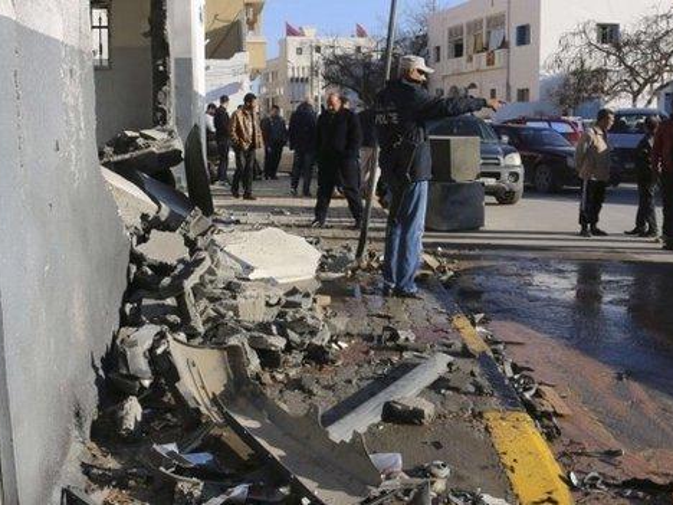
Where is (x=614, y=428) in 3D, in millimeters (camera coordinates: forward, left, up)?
(5074, -1557, -982)

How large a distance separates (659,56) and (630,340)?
45858mm

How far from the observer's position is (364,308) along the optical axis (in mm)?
7275

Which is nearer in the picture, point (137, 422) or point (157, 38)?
point (137, 422)

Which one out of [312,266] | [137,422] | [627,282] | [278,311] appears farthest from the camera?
[627,282]

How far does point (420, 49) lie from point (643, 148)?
6096cm

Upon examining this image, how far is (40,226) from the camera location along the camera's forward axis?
11.2 ft

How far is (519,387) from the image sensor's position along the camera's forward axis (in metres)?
5.52

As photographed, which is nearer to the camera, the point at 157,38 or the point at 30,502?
the point at 30,502

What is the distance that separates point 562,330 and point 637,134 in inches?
673

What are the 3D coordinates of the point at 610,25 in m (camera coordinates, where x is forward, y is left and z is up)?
(55.10, -16.64, 13.81)

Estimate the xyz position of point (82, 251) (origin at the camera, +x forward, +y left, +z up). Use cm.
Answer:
(413, 118, 1)

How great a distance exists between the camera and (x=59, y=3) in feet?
12.5

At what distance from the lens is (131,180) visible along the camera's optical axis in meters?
9.12

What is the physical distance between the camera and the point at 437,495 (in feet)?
12.4

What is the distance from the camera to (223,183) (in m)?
20.7

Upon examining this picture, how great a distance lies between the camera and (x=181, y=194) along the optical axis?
32.2 ft

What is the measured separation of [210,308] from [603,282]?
5.29 metres

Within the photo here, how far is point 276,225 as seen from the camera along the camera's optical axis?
12.8 m

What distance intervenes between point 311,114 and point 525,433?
14.6m

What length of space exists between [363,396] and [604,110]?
9.67 metres

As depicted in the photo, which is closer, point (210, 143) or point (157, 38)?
point (157, 38)

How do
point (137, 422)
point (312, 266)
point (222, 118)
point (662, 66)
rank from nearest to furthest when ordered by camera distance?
point (137, 422) → point (312, 266) → point (222, 118) → point (662, 66)
